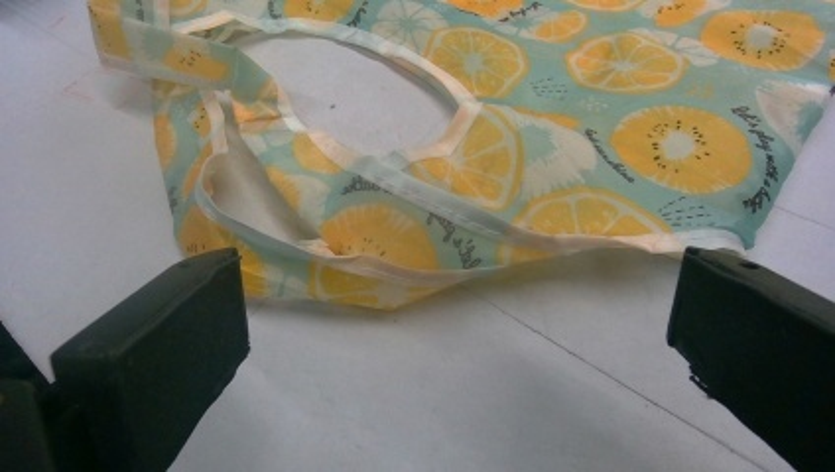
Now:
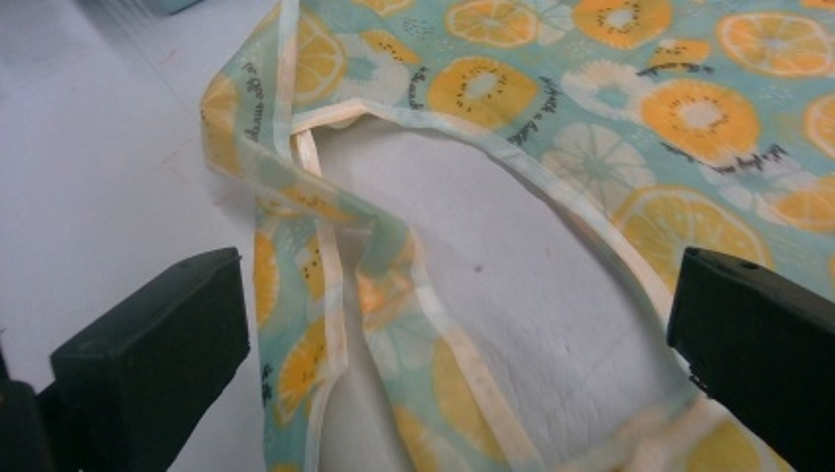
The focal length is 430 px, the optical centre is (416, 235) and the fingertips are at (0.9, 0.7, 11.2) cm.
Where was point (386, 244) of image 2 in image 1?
[250, 75]
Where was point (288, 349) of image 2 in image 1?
[187, 170]
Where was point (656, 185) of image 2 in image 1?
[449, 27]
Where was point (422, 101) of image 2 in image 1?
[280, 12]
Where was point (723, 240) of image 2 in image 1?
[493, 48]
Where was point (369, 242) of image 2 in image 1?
[235, 70]
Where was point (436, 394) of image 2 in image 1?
[295, 155]
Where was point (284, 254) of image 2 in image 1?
[178, 120]
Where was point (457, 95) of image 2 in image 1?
[306, 3]
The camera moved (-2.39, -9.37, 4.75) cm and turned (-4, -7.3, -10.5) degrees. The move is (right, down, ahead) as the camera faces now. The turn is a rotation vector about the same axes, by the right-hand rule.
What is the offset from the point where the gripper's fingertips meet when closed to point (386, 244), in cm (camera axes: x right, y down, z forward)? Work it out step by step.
Same point in image 1: (250, 75)
Lens distortion: small
With the camera's turn undone = (250, 75) rotated by (4, 7.3, 10.5) degrees = (340, 24)
Disparity in y = 24 - 244 = -220 px
Pixels from centre = 24 - 235 = -211 px
Depth = (focal length * move down - pixels from centre * move ahead) / disparity = (430 * (-9.37) - (-211) * 4.75) / (-220) = (-4029.1 - (-1002.25)) / (-220) = -3026.85 / (-220) = 13.8 cm
Right of the camera = (x - centre x) * depth / focal length = (386 - 416) * 13.8 / 430 = -1.0 cm
Down from the camera = (y - centre y) * depth / focal length = (244 - 235) * 13.8 / 430 = 0.3 cm
Offset = (right, down, depth) - fingertips = (-1.0, 0.3, 13.8) - (0.9, 0.7, 11.2) = (-1.9, -0.4, 2.6) cm
Between the fingers? no
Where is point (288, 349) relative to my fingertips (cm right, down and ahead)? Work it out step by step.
Same point in image 1: (187, 170)
Lens distortion: small
With the camera's turn undone = (187, 170) rotated by (4, 7.3, 10.5) degrees = (267, 109)
Disparity in y = 109 - 349 = -240 px
Pixels from centre = 109 - 235 = -126 px
Depth = (focal length * move down - pixels from centre * move ahead) / disparity = (430 * (-9.37) - (-126) * 4.75) / (-240) = (-4029.1 - (-598.5)) / (-240) = -3430.6 / (-240) = 14.3 cm
Right of the camera = (x - centre x) * depth / focal length = (288 - 416) * 14.3 / 430 = -4.3 cm
Down from the camera = (y - centre y) * depth / focal length = (349 - 235) * 14.3 / 430 = 3.8 cm
Offset = (right, down, depth) - fingertips = (-4.3, 3.8, 14.3) - (0.9, 0.7, 11.2) = (-5.2, 3.1, 3.1) cm
Between the fingers? no
